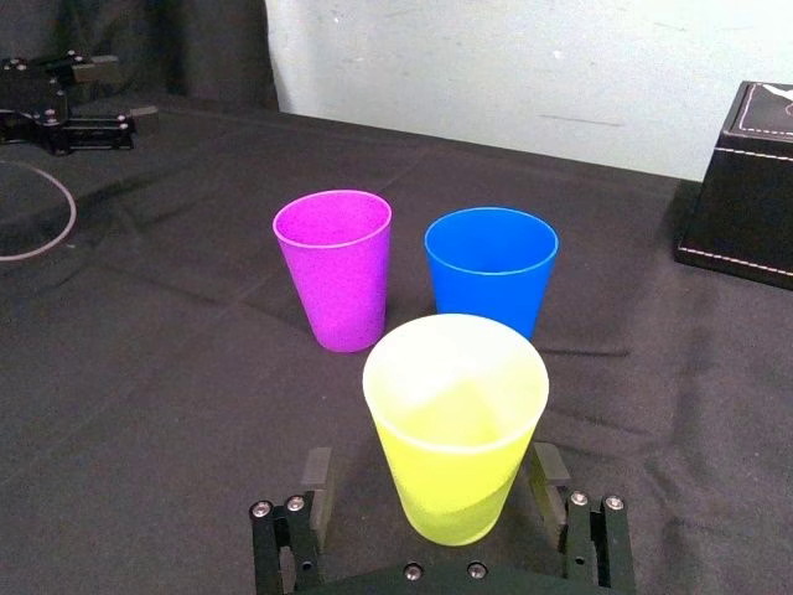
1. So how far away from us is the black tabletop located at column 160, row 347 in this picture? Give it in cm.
About 31.0 cm from the camera.
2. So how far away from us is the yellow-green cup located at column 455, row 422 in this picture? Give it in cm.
About 20.9 cm from the camera.
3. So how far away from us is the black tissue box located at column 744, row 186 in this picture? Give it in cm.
About 30.4 cm from the camera.
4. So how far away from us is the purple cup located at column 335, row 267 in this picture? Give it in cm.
About 24.7 cm from the camera.
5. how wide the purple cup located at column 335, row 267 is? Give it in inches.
About 2.1 in.
